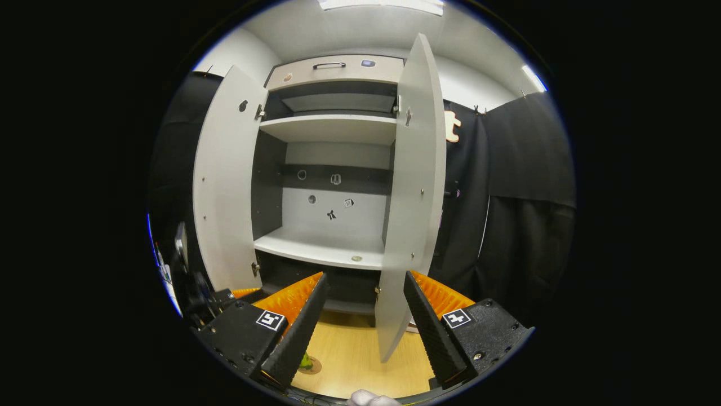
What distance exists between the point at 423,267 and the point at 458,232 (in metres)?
1.022

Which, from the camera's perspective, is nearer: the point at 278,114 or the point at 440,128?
the point at 440,128

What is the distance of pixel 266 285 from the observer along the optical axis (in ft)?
1.852

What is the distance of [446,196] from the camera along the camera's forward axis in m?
1.001

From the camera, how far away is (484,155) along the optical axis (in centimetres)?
92.3

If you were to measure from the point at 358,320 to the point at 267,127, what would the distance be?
2.952ft

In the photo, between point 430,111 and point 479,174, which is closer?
point 430,111

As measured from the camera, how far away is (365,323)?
55.9 centimetres

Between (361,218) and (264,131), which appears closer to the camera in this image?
(264,131)

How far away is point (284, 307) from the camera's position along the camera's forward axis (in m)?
0.089

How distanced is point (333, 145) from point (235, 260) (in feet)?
2.153

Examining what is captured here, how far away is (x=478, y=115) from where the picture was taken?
85.5 centimetres

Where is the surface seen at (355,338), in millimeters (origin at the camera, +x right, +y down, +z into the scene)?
(-22, 518, 468)

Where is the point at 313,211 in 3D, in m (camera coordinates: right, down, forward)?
(-0.215, -0.025, 0.756)

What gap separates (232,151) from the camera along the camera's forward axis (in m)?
0.344

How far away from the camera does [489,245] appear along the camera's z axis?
963 millimetres

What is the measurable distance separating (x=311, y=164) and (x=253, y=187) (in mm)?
300

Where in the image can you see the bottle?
(305, 361)
